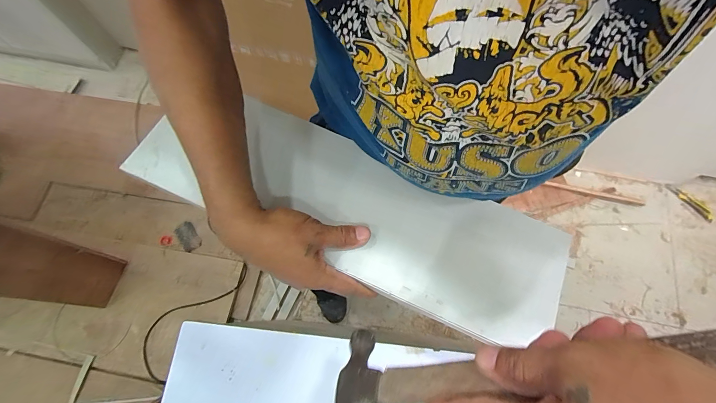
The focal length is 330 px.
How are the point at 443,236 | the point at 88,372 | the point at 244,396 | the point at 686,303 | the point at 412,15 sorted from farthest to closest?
the point at 686,303
the point at 88,372
the point at 244,396
the point at 443,236
the point at 412,15

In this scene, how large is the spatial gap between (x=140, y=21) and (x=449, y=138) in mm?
270

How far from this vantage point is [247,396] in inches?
17.17

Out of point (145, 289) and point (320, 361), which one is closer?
point (320, 361)

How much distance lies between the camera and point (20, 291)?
913 mm

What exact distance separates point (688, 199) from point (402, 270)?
172.5 centimetres

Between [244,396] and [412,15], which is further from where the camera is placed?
[244,396]

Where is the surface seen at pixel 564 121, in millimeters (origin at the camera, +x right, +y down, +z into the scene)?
(141, -54, 224)

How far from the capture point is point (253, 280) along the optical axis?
1.278 metres

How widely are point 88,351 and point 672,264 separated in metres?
2.227

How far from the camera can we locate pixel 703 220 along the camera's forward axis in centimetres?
136.3

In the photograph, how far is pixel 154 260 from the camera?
1.288 meters

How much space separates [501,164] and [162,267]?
1369mm

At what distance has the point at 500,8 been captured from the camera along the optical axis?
18.2 cm

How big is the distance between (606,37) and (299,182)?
29.3 centimetres

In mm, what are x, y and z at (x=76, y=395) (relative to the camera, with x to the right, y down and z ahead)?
(-922, 634, 1075)

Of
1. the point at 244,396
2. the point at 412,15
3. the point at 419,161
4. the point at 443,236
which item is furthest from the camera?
the point at 244,396

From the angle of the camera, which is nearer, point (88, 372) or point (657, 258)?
point (88, 372)

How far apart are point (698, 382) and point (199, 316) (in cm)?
132.7

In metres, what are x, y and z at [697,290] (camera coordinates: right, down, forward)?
(1.334, 0.348, 1.291)

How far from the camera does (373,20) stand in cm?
19.8

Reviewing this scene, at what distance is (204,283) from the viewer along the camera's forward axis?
125.4 centimetres

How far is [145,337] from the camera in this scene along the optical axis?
116.5cm
